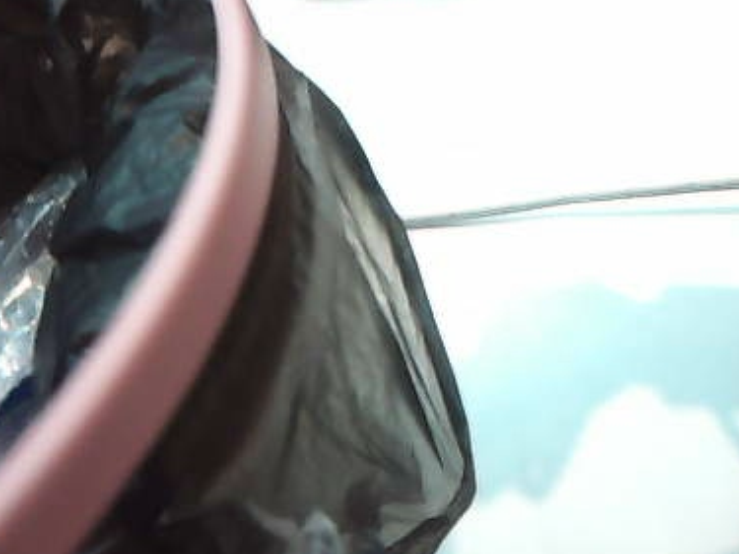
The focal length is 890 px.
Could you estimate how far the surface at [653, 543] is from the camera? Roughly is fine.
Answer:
Roughly 38 cm from the viewpoint.
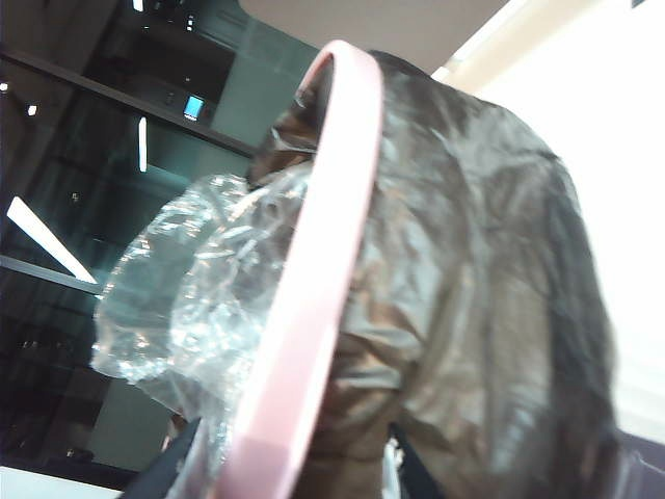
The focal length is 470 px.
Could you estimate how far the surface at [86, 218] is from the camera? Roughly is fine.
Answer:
Roughly 302 cm from the viewpoint.
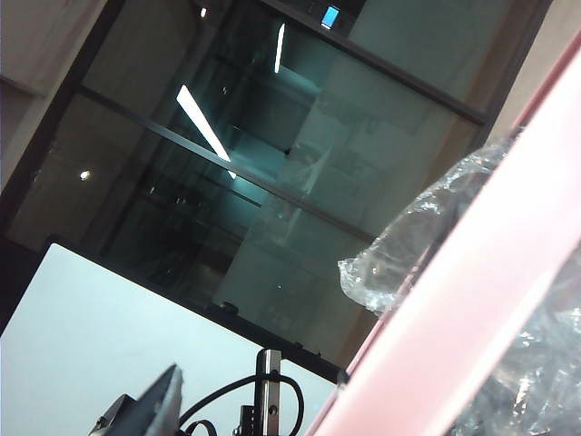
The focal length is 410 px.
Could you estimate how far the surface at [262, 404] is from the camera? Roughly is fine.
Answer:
Roughly 24 cm from the viewpoint.
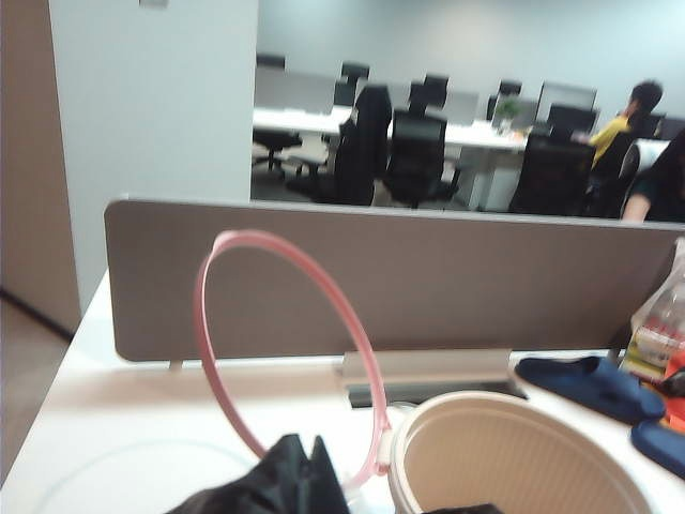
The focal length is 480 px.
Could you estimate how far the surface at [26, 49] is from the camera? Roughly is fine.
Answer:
Roughly 174 cm from the viewpoint.
